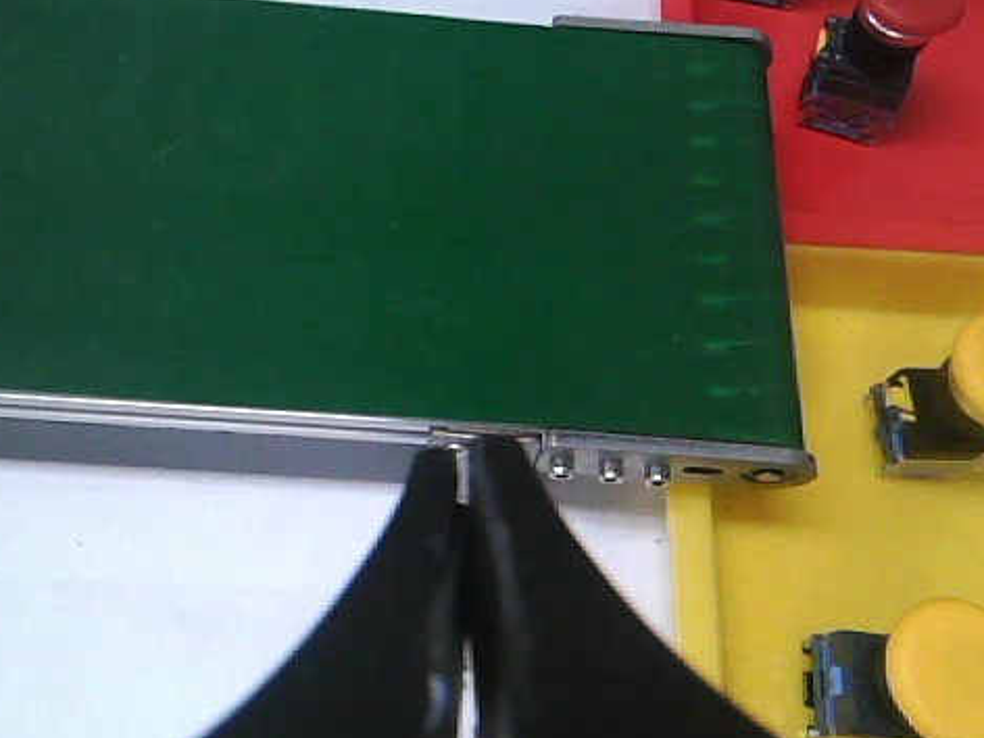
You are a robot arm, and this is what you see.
Nudging the yellow button at (957, 668) sideways with fingers on its right side in the camera's view: toward the gripper or away from the gripper?
Answer: Toward the gripper.
After a horizontal flip of this photo, the yellow button at (957, 668) would be on which side of the gripper: left or right?
Answer: Left.
